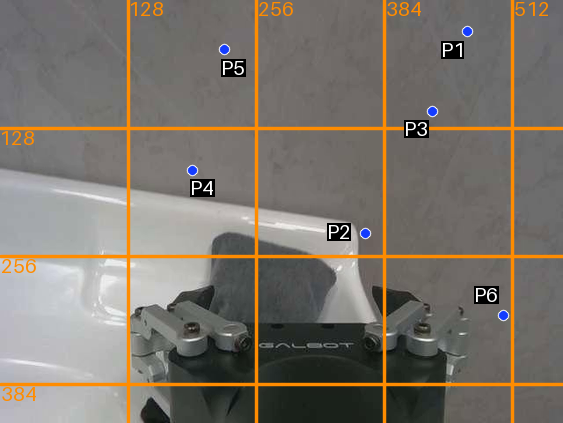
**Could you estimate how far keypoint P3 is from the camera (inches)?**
Keypoint P3 sits about 11.1 inches away.

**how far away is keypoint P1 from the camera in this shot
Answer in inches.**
The camera is 10.0 inches from keypoint P1.

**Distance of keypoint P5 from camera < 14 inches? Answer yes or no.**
Yes.

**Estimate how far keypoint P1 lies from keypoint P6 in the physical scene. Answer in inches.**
Looks like 13.2 inches.

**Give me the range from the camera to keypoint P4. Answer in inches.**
Approximately 11.3 inches.

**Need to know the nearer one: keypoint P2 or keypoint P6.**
Keypoint P2, I think.

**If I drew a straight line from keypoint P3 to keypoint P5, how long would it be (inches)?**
About 6.8 inches apart.

